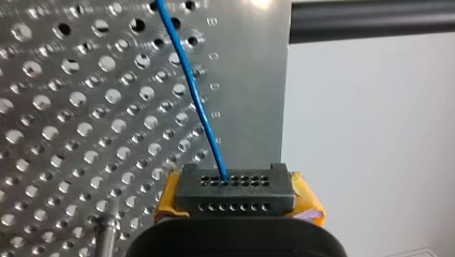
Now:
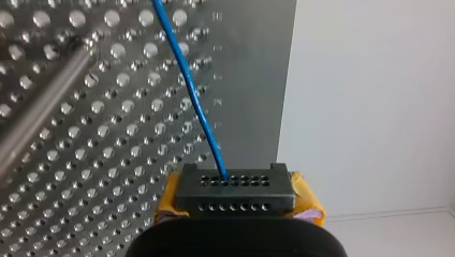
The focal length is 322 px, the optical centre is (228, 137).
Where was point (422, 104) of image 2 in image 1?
[388, 157]
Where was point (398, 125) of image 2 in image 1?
[370, 178]
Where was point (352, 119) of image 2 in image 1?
[327, 177]
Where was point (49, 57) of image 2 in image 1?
[78, 238]
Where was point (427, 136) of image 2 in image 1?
[397, 185]
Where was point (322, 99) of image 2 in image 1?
[298, 162]
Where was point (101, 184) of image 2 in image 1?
out of view
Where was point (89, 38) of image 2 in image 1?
[113, 219]
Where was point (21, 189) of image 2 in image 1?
out of view
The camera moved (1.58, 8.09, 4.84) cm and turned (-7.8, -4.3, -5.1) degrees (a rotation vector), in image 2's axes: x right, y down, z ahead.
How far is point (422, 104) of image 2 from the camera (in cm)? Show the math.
In image 1: (388, 157)
Lens distortion: small
Corrected for the turn = (388, 157) rotated by (7.8, 4.3, 5.1) degrees = (418, 129)
Disparity in y = 129 - 104 = 25 px
Pixels from centre = 129 - 137 = -8 px
Depth = (focal length * move down - pixels from centre * move ahead) / disparity = (322 * 8.09 - (-8) * 4.84) / 25 = (2604.98 - (-38.72)) / 25 = 2643.7 / 25 = 105.7 cm
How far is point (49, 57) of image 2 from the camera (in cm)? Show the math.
In image 1: (78, 238)
Lens distortion: small
Corrected for the turn = (78, 238) rotated by (7.8, 4.3, 5.1) degrees = (104, 178)
Disparity in y = 178 - 57 = 121 px
Pixels from centre = 178 - 137 = 41 px
Depth = (focal length * move down - pixels from centre * move ahead) / disparity = (322 * 8.09 - 41 * 4.84) / 121 = (2604.98 - 198.44) / 121 = 2406.54 / 121 = 19.9 cm
